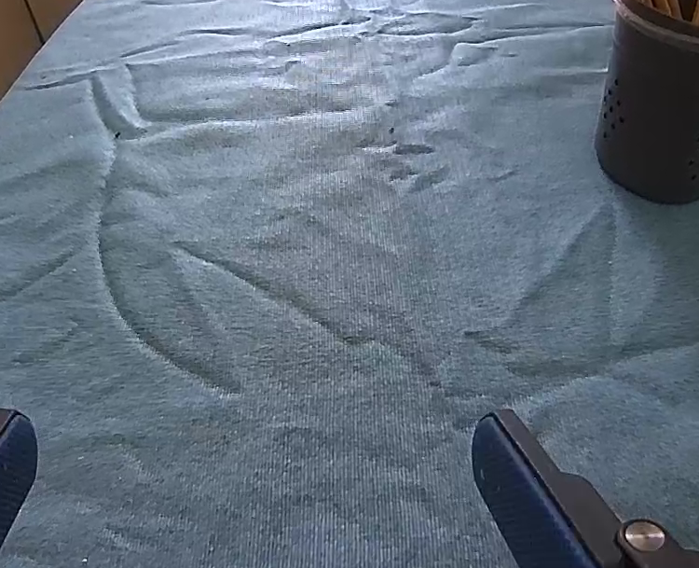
the point at x=153, y=254 depth estimate - 264 millimeters
the blue cloth near x=307, y=285 depth estimate - 248 millimeters
the point at x=604, y=235 depth estimate - 259 millimeters
the point at x=116, y=0 depth estimate - 506 millimeters
